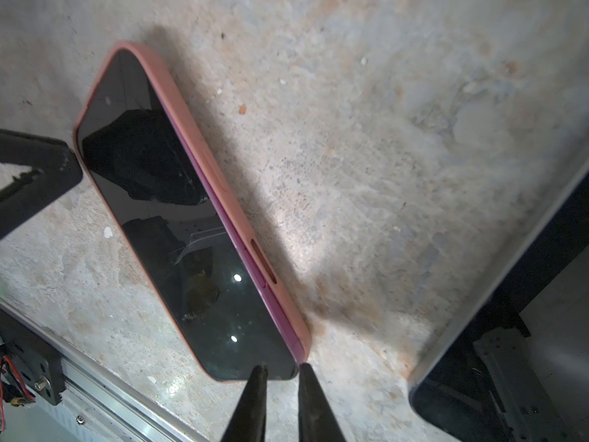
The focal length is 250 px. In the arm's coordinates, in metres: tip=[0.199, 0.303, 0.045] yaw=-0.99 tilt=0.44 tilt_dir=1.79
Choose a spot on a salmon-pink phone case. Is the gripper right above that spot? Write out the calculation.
Salmon-pink phone case: pixel (281, 307)
Spot straight below the gripper: (291, 346)
Error right in the picture ≈ -0.006 m
Error up in the picture ≈ 0.017 m
Picture right, in the arm's axes = (cos(yaw), sin(yaw)) = (cos(-0.99), sin(-0.99)) = (0.549, -0.836)
Picture up, in the arm's axes = (-sin(yaw), cos(yaw)) = (0.836, 0.549)
Move = error right × picture right + error up × picture up = -0.006 × (0.549, -0.836) + 0.017 × (0.836, 0.549) = (0.011, 0.014) m
Target = tip + move = (0.199, 0.303) + (0.011, 0.014) = (0.210, 0.317) m
Length of the move = √(0.011² + 0.014²) = 0.018 m
Lined up (within 0.02 m)? 0.018 < 0.02, so yes
